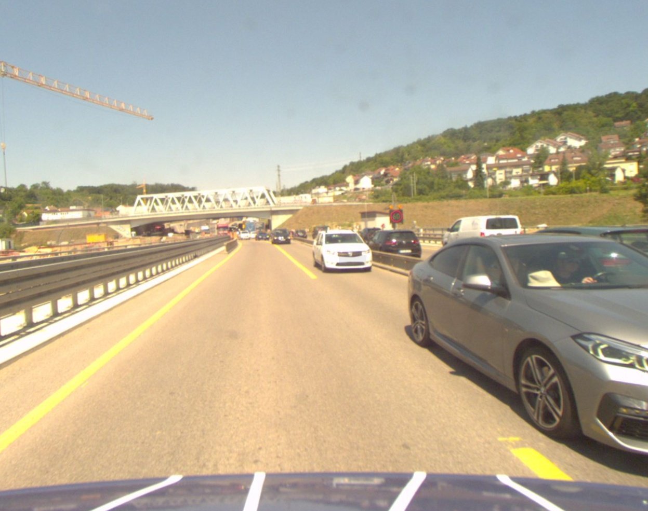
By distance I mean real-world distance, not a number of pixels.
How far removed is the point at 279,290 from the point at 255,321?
14.2 ft

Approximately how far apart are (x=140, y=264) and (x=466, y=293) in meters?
10.9

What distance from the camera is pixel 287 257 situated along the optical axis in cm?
2790

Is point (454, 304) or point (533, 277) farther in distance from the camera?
point (533, 277)

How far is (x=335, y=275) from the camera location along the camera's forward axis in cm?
1689

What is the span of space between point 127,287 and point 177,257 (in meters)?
7.14

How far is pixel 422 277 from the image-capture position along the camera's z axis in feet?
20.5

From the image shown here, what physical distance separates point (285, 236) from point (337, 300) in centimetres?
4115

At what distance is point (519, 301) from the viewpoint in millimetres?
4765

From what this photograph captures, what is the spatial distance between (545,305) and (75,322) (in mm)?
7671

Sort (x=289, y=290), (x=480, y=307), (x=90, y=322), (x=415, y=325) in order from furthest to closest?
(x=289, y=290) > (x=90, y=322) > (x=415, y=325) > (x=480, y=307)

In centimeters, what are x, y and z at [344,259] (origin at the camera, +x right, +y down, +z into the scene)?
(64, 13, 1751)

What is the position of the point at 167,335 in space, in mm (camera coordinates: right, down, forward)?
(-2597, 1328, 7534)

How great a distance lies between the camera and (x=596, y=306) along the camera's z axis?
4621mm

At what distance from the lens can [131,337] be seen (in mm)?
7425

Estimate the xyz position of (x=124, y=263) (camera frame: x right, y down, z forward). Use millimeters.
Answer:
(-5455, 223, 12274)

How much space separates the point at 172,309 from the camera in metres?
10.0

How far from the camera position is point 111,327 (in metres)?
8.33

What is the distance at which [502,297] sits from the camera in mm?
4952

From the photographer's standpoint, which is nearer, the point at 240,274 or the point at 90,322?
the point at 90,322

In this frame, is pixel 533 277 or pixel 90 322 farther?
pixel 90 322

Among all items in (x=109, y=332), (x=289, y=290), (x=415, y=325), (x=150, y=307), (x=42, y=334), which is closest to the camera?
(x=415, y=325)

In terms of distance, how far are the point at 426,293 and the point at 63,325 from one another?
641 cm
